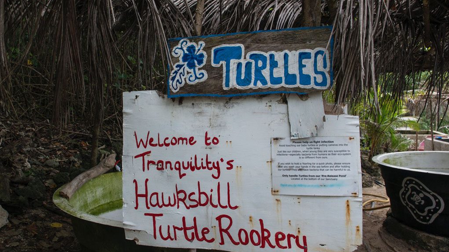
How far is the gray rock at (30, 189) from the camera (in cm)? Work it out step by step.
Endpoints: (15, 190), (45, 190)
Actual size ≈ 28.3 cm
Size in pixels = 45 − 15 = 30 px
Focal length ≈ 350 px
Depth = focal length × actual size / size in pixels = 350 × 28.3 / 30 = 330.2 cm
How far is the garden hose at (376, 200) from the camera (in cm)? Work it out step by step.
Endpoints: (362, 205), (390, 205)
Actual size ≈ 32.4 cm
Size in pixels = 390 − 362 = 28 px
Depth = focal length × actual size / size in pixels = 350 × 32.4 / 28 = 405.0 cm
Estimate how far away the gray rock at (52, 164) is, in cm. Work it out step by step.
Endpoints: (44, 163), (59, 163)
Actual size ≈ 16.9 cm
Size in pixels = 59 − 44 = 15 px
Depth = focal length × actual size / size in pixels = 350 × 16.9 / 15 = 394.3 cm
